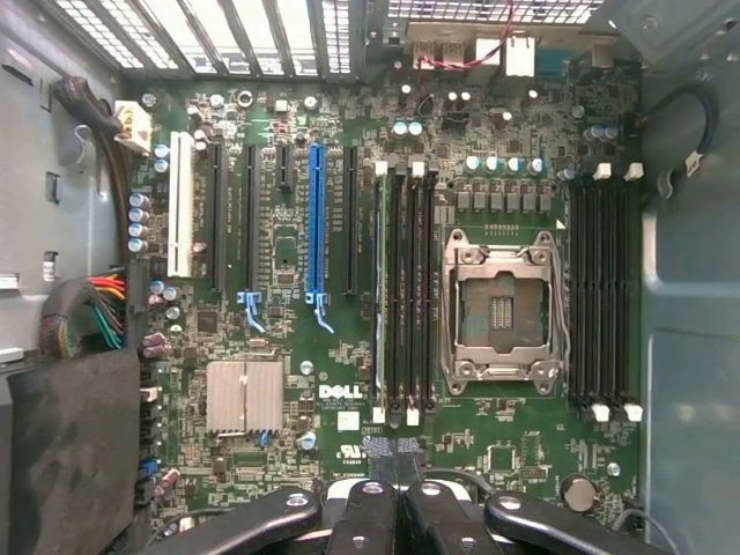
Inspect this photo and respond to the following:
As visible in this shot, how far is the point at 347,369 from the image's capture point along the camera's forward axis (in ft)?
0.940

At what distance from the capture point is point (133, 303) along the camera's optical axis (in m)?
0.263

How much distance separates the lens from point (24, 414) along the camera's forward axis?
6.68 inches

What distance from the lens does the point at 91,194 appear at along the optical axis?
0.256 meters

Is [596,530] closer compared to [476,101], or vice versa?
[596,530]

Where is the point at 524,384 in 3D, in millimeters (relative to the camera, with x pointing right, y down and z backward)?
(99, 65, -290)

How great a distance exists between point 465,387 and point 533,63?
0.200 meters

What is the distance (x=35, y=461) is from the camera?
0.175 m

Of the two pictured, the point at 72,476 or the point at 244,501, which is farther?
the point at 244,501

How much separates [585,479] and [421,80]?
0.902 ft

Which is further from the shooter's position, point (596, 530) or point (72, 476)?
point (72, 476)

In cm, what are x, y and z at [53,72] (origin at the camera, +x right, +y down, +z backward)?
(-15.5, -10.4, -22.2)

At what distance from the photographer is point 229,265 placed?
284 millimetres

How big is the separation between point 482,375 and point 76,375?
0.717 ft

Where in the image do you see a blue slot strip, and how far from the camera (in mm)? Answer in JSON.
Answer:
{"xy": [317, 220], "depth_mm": 281}

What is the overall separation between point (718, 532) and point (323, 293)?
246mm

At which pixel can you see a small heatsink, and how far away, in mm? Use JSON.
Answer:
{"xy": [243, 396], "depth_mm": 277}

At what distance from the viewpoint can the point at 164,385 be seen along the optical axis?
11.10 inches

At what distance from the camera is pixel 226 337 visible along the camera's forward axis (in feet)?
0.932
